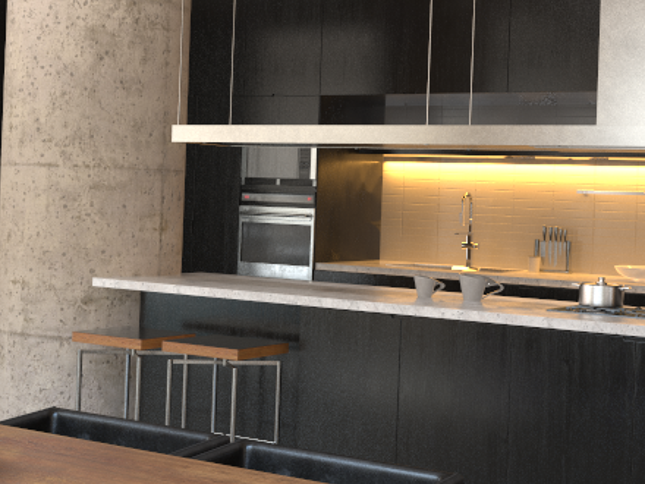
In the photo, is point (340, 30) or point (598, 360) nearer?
point (598, 360)

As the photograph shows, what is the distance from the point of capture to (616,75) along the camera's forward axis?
5804mm

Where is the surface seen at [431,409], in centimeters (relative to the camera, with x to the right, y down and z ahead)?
(49, 76, 596)

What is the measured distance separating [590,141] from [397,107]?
455 cm

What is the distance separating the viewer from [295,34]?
9.55 meters

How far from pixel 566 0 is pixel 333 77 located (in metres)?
1.79

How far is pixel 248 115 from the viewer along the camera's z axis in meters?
9.77

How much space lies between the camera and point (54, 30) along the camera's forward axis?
708cm

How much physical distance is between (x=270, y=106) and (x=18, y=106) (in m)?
2.79

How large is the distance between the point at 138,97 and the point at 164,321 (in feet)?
4.12

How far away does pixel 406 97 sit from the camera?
9392 mm

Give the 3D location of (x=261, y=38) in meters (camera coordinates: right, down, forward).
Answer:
(-0.46, -1.53, 9.71)

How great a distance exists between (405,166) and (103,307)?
3.73m

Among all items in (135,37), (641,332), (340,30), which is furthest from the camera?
(340,30)

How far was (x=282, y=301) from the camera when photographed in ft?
20.9

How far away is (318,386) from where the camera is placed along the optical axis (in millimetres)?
6267

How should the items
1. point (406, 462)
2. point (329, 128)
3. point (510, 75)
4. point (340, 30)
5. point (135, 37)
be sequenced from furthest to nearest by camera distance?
1. point (340, 30)
2. point (510, 75)
3. point (135, 37)
4. point (329, 128)
5. point (406, 462)

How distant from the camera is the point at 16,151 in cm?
723

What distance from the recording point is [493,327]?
581 centimetres

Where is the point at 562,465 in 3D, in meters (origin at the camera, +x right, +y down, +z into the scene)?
(1.02, 0.95, 5.66)

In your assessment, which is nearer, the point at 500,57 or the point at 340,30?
the point at 500,57

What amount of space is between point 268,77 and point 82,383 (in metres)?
3.37

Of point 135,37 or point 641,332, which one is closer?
point 641,332
